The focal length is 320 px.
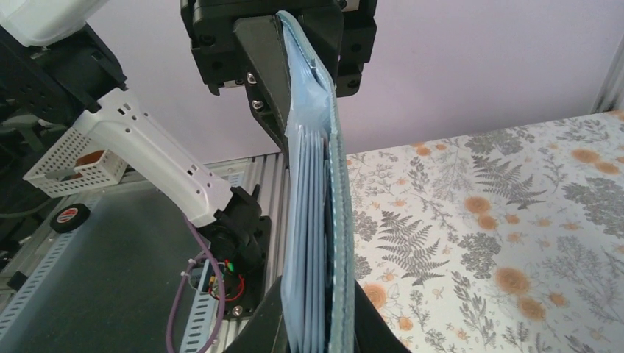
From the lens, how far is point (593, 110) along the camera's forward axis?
70.3cm

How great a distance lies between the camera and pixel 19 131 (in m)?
1.790

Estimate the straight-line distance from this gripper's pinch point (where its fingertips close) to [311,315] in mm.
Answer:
31

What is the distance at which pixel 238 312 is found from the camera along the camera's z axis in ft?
1.542

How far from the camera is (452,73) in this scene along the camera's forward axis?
2.107ft

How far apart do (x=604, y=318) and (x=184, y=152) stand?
566 millimetres

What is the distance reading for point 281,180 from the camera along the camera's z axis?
2.297 ft

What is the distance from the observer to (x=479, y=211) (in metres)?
0.537

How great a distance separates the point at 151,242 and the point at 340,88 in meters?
0.581

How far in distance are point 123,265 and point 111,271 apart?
0.024m

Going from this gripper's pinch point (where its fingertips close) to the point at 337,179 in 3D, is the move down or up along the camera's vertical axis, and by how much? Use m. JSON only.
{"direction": "up", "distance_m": 0.034}

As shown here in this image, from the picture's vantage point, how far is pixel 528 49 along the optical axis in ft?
2.007

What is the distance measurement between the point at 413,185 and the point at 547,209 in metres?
0.218

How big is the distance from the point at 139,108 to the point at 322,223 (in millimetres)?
384

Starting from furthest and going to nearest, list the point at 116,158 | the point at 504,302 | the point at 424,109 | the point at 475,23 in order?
the point at 116,158
the point at 424,109
the point at 475,23
the point at 504,302

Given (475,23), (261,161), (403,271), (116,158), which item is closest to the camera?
(403,271)

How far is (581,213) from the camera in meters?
0.495

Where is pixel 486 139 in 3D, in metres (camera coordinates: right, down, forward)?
(0.369, -0.085, 0.670)

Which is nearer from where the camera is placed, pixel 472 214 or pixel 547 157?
pixel 472 214

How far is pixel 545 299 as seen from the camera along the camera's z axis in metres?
0.413

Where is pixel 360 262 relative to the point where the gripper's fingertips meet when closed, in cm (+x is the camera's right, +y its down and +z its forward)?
(7.4, 10.1, 41.4)

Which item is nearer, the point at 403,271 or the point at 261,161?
the point at 403,271

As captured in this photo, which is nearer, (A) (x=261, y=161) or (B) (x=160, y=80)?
(B) (x=160, y=80)

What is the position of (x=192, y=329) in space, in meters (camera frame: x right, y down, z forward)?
(-0.184, 0.228, 0.478)

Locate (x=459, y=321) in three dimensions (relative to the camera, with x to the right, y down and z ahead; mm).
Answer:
(193, 187, 415)

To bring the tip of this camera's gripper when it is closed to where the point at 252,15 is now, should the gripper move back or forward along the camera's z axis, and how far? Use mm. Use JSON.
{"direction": "forward", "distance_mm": 53}

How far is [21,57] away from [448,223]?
23.04 inches
